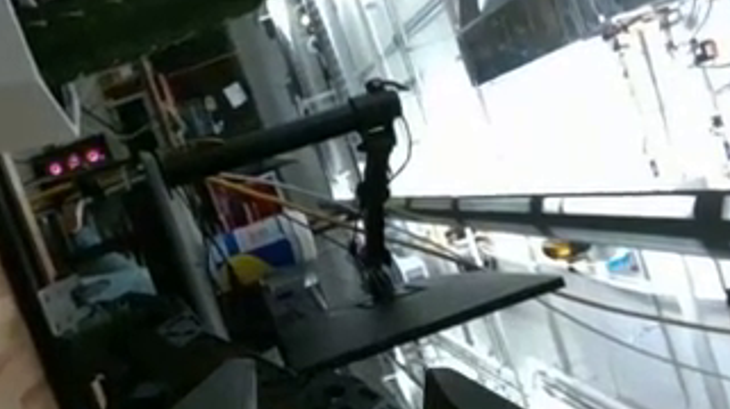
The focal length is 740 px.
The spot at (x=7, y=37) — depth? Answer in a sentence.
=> I'd say 53.6 cm.
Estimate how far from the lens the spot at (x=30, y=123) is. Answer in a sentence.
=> The depth is 57.7 cm.
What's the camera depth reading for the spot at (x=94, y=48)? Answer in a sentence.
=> It's roughly 57.3 cm from the lens.
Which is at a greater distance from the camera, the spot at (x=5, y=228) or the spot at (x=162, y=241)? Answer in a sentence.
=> It's the spot at (x=162, y=241).
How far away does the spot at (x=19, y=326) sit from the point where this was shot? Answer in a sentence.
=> I'd say 69.3 cm.
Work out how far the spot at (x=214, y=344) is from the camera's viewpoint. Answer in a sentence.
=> The depth is 69.1 cm.
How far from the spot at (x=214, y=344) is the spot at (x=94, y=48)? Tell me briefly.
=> Roughly 29.2 cm.
